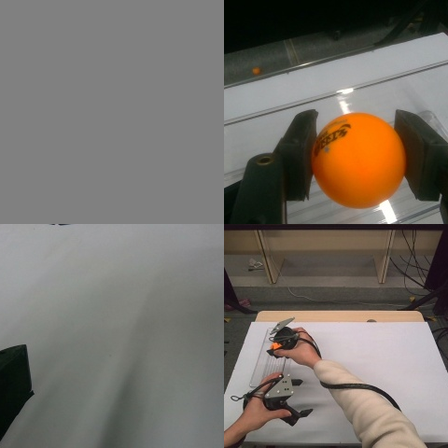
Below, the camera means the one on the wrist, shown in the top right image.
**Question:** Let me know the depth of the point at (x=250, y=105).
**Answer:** About 24.4 cm

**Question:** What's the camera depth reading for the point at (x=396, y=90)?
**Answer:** About 24.5 cm

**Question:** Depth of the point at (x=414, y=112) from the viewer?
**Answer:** About 22.7 cm

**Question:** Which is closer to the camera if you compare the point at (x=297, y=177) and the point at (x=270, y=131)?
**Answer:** The point at (x=297, y=177)

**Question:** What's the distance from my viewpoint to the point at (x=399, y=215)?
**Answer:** About 17.1 cm

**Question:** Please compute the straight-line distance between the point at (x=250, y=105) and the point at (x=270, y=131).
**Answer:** About 4.9 cm

